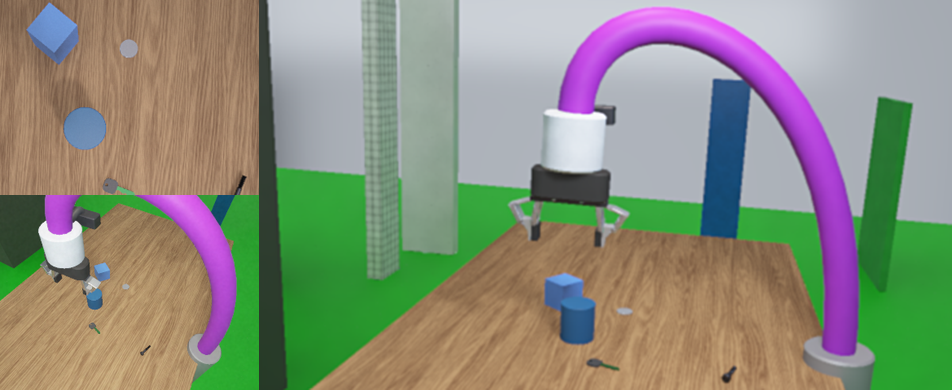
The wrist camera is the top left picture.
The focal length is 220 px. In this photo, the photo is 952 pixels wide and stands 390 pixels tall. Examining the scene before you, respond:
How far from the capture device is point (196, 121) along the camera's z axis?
31.8 centimetres

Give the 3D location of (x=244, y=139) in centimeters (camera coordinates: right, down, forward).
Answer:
(15.2, 6.4, 32.6)

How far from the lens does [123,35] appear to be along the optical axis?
32.3 centimetres

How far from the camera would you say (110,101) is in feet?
0.989

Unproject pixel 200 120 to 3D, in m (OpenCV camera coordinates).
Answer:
(0.093, 0.036, 0.320)

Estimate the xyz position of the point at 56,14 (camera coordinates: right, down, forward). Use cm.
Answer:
(-8.7, -9.3, 26.7)

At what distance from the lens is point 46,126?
0.278m

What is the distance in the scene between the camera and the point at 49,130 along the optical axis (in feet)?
0.911

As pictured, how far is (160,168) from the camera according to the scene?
0.972 ft

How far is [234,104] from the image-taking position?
1.093 feet

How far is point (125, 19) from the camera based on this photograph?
327mm

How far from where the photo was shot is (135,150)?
295mm
